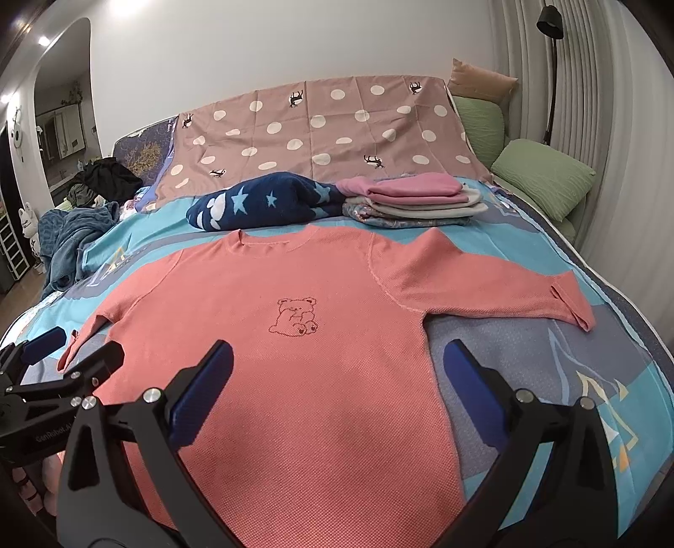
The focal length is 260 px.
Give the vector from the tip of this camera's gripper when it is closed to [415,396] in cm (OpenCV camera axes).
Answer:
(6.0, 6.4, 4.9)

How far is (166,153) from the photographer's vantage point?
1023 mm

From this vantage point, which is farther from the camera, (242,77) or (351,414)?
(242,77)

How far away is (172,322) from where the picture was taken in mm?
253

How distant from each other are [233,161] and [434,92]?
40.03 inches

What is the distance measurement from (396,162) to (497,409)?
96.7 cm

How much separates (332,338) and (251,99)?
1.279 meters

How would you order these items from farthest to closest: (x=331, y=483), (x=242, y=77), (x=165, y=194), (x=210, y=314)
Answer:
1. (x=242, y=77)
2. (x=165, y=194)
3. (x=210, y=314)
4. (x=331, y=483)

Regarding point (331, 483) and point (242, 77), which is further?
point (242, 77)

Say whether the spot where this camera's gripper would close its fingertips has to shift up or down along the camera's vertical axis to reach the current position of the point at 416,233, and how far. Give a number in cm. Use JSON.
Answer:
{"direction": "up", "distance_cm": 9.0}

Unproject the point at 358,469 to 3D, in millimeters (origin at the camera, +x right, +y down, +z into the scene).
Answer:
(14, 137, 136)

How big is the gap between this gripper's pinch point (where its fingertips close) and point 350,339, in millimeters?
107

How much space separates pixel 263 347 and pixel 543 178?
1106 millimetres

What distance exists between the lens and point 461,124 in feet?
3.302

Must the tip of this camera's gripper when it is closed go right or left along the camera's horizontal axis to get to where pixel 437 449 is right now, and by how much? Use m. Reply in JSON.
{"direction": "right", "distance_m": 0.069}

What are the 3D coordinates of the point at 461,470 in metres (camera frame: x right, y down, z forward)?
(0.087, 0.143, 0.124)

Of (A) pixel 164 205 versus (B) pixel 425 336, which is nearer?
(B) pixel 425 336

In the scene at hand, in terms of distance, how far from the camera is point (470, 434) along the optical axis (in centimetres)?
14.6

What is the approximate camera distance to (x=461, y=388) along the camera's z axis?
0.090 metres

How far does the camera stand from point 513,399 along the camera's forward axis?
61 mm

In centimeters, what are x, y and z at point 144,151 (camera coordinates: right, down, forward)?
(-105.6, -63.3, 101.9)

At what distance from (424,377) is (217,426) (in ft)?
0.569

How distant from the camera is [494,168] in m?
1.042

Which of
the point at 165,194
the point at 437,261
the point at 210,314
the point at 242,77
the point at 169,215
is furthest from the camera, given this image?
the point at 242,77

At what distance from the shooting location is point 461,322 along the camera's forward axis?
0.782 ft

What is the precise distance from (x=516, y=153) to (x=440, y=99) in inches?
17.97

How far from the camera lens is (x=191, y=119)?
1033 mm
